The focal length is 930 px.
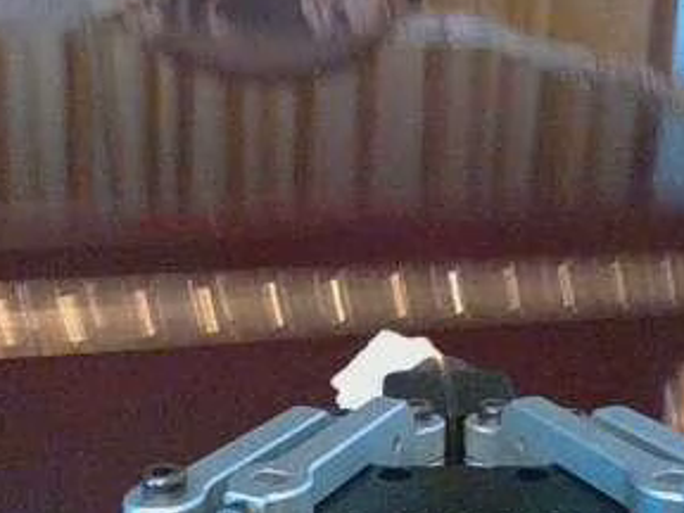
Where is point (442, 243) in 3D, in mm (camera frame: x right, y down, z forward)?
(36, -5, 331)

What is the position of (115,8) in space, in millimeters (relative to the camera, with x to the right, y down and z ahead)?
(-387, -426, 1580)

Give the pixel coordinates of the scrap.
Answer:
(371, 366)

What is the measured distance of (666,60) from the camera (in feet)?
8.303

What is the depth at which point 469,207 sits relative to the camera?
33.5 cm

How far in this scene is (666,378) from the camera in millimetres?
379

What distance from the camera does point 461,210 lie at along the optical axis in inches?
13.09

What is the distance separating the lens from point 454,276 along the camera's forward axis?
33.7cm

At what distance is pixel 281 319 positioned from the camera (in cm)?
33.1

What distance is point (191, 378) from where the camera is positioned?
0.332 m

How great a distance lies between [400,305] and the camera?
337mm
